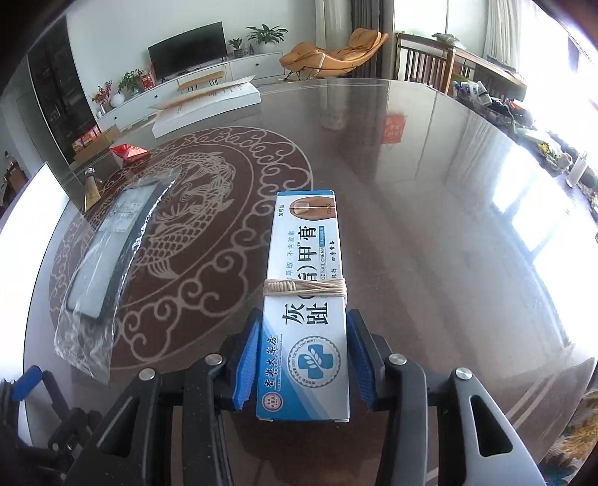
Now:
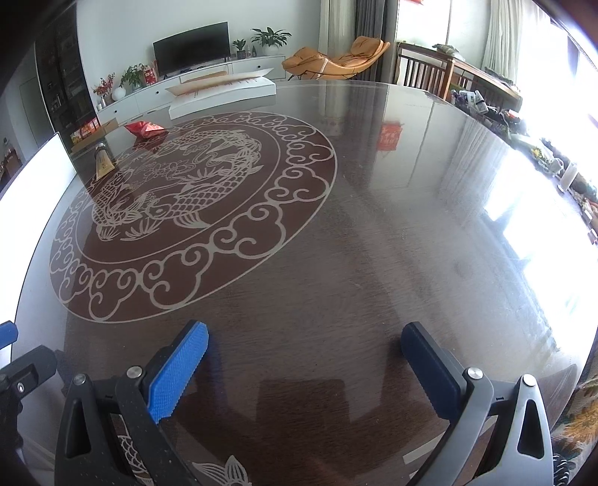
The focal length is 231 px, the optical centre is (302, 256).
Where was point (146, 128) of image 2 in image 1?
[128, 153]
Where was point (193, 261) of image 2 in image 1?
[164, 315]
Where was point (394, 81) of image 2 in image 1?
[395, 73]
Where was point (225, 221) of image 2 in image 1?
[192, 271]
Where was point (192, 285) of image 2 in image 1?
[164, 340]
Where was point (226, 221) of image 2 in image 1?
[193, 271]
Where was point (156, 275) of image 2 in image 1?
[134, 327]
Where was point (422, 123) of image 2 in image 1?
[419, 126]
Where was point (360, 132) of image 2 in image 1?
[345, 145]
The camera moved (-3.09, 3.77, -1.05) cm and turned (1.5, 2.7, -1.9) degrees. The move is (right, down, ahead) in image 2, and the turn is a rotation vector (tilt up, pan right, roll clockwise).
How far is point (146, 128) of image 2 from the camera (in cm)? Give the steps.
In image 1: (128, 153)
Lens distortion: too large to triangulate
Depth ≈ 25.1 cm
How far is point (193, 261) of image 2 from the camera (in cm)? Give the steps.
In image 1: (164, 315)
Lens distortion: too large to triangulate
Depth ≈ 13.9 cm
